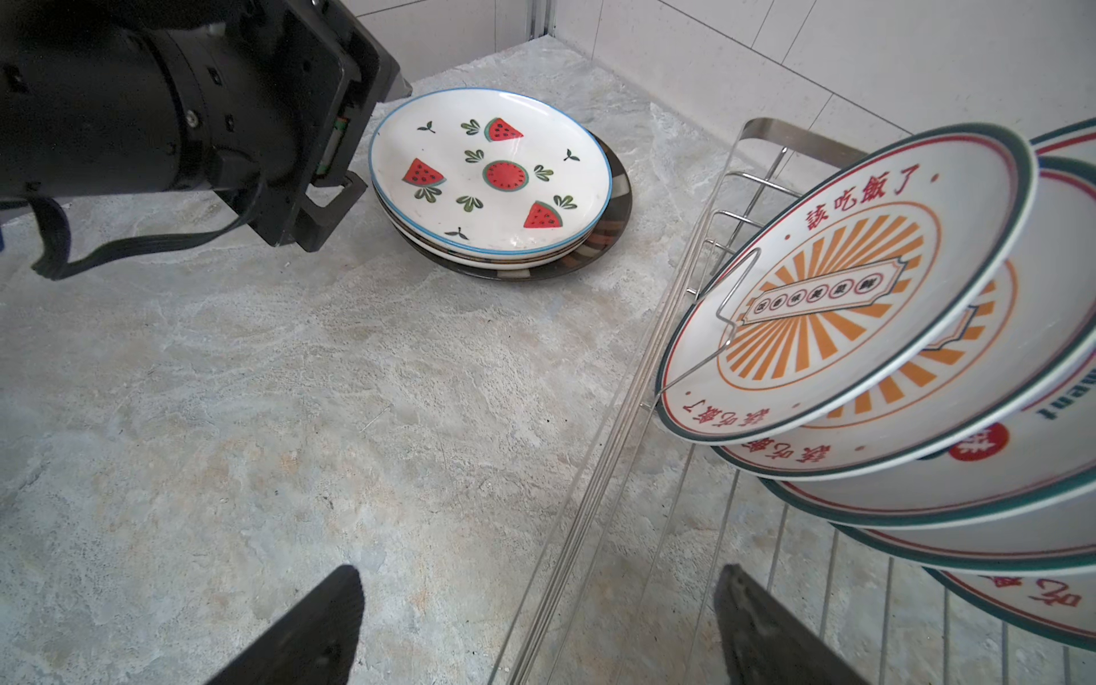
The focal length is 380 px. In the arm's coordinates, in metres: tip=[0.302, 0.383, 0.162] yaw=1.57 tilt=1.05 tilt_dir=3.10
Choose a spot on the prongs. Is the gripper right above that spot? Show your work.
Prongs: pixel (735, 284)
Going straight down, the gripper lands at: (505, 616)
Offset right in the image ≈ 0.152 m
Offset up in the image ≈ 0.179 m
Image right, in the arm's axes = (cos(yaw), sin(yaw)) = (cos(1.57), sin(1.57)) = (0.001, 1.000)
Image up, in the arm's axes = (-sin(yaw), cos(yaw)) = (-1.000, 0.001)
Move = offset right · image right + offset up · image up = 0.152 · (0.001, 1.000) + 0.179 · (-1.000, 0.001) = (-0.179, 0.152) m
Goal = tip + move = (0.302, 0.383) + (-0.179, 0.152) = (0.123, 0.535) m
Length of the move = √((-0.179)² + 0.152²) = 0.235 m
Lined up (within 0.02 m)? 0.235 ≥ 0.02, so no
